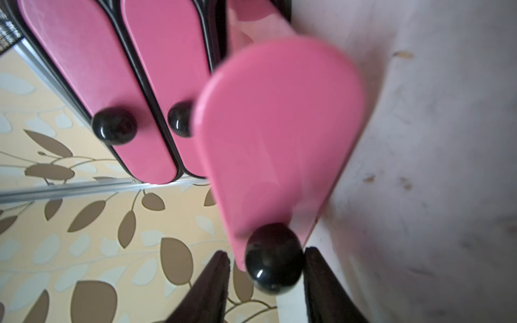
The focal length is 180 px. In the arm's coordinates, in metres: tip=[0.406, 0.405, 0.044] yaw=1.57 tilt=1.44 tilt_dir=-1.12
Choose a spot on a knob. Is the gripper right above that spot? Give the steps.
Knob: pixel (273, 259)
Where the gripper would land: (341, 248)
Offset right in the picture: about 0.003 m
Offset up in the picture: about 0.020 m (measured parallel to the ground, though from here the point appears below the landing spot)
Picture right, in the arm's axes = (cos(yaw), sin(yaw)) = (cos(1.57), sin(1.57)) = (0.001, 1.000)
Picture up, in the arm's axes = (-sin(yaw), cos(yaw)) = (-1.000, 0.001)
Move = offset right * picture right + offset up * picture up = 0.003 * (0.001, 1.000) + 0.020 * (-1.000, 0.001) = (-0.020, 0.003) m
New position = tip + move = (0.406, 0.405) + (-0.020, 0.003) = (0.386, 0.408) m
Length of the move = sqrt((-0.020)^2 + 0.003^2) = 0.02022 m
Lined up (within 0.02 m)? 0.02022 >= 0.02, so no
